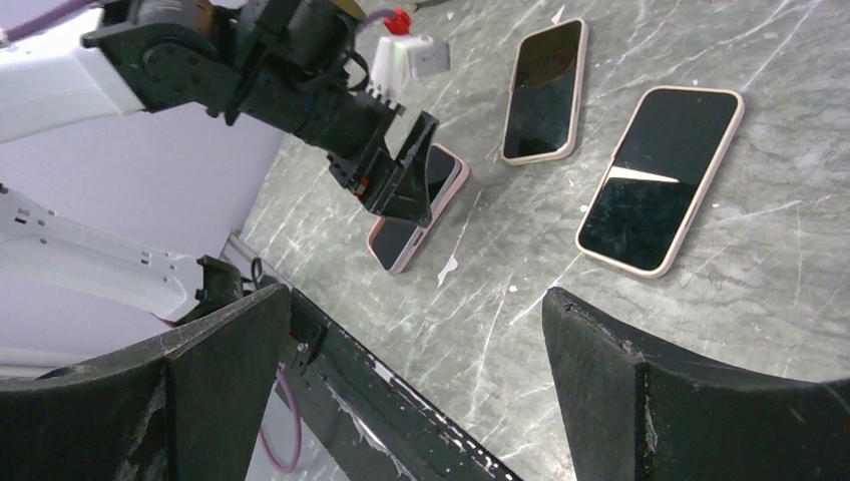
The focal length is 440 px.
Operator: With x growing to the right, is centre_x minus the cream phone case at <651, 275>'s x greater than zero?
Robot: no
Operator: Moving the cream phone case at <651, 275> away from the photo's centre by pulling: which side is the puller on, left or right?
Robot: right
